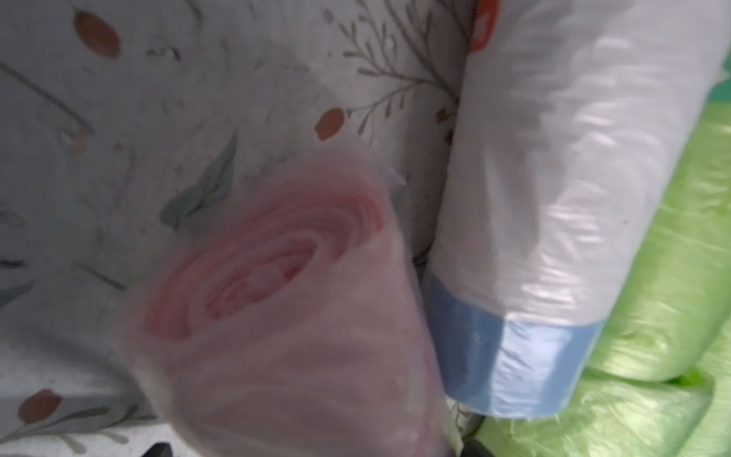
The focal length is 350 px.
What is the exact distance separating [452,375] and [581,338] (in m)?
0.029

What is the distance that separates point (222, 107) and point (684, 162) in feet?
0.349

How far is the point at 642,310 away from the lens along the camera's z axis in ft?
0.339

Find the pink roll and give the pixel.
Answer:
(300,382)

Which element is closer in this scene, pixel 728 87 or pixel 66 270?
pixel 66 270

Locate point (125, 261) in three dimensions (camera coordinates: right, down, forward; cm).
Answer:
(-5.7, 0.7, 7.5)

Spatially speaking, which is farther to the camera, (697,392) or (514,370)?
(697,392)

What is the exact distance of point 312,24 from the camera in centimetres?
7.9

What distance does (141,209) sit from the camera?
73mm

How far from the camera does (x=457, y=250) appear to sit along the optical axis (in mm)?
86

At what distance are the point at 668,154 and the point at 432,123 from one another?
0.156 ft

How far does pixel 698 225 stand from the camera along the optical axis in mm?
97

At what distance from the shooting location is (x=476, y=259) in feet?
0.269

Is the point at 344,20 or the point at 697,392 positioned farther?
the point at 697,392

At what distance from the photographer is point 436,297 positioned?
0.305 ft

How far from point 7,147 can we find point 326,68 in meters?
0.067

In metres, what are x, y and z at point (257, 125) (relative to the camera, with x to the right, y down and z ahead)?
(-0.025, -0.022, 0.080)

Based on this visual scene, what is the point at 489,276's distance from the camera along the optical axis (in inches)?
3.18
